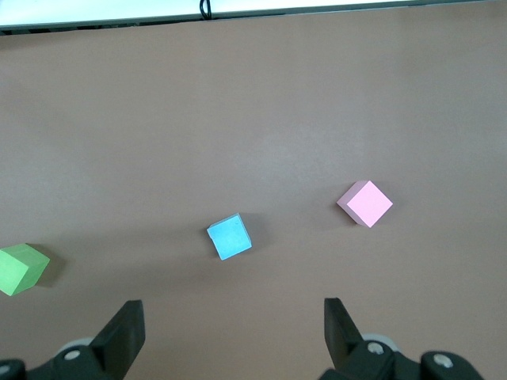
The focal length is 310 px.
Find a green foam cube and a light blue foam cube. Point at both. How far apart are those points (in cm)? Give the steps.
Green foam cube: pixel (20, 269), depth ≈ 52.7 cm
Light blue foam cube: pixel (230, 237), depth ≈ 53.8 cm
Difference in the image plane ≈ 36.7 cm
Depth difference = 53.8 - 52.7 = 1.1 cm
Total distance = √(difference in the image plane² + depth difference²) = √(36.7² + 1.1²) = 36.7 cm
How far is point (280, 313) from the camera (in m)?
0.603
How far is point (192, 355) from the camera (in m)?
0.602
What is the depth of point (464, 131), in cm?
60.0
